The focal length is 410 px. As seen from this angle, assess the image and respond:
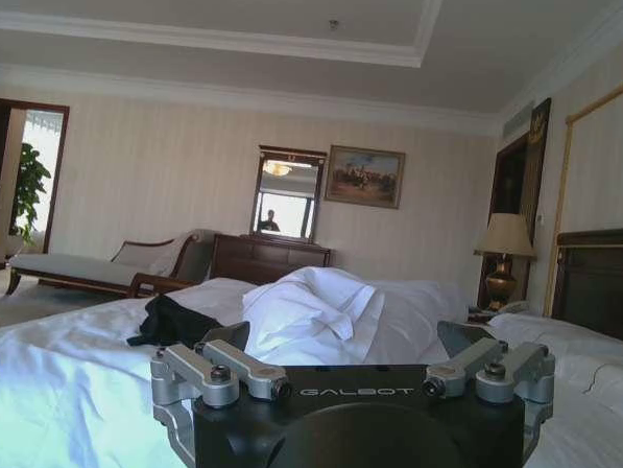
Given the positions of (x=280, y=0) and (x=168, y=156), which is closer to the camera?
(x=280, y=0)

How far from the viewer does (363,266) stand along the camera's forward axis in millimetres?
4222

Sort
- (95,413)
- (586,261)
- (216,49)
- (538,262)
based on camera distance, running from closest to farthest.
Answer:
1. (95,413)
2. (586,261)
3. (538,262)
4. (216,49)

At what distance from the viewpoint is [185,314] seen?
3.605 ft

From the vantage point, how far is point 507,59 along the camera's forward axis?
2985 mm

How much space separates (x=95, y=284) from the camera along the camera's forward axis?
378.9 centimetres

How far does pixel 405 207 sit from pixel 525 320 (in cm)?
226.2

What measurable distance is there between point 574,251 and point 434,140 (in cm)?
218.8

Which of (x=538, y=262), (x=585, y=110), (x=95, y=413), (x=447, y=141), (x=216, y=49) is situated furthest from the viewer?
(x=447, y=141)

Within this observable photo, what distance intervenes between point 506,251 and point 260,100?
2.929 m

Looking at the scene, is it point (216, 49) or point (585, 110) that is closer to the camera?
point (585, 110)

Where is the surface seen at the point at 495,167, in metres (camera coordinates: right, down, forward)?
(1.846, -0.668, 4.070)

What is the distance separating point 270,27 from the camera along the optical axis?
10.649 ft

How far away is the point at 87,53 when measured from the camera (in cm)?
399.9

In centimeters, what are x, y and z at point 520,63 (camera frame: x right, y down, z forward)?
(157.0, -128.5, 303.0)

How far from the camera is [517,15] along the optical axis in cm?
245.1

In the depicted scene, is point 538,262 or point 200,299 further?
point 538,262

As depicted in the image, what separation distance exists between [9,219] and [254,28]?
3955mm

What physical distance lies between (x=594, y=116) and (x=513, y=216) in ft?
2.584

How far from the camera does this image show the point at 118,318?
119.7 cm

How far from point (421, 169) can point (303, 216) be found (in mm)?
1305

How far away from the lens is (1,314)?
10.524ft

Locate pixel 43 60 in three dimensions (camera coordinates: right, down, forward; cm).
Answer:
(-280.3, -181.9, 434.0)
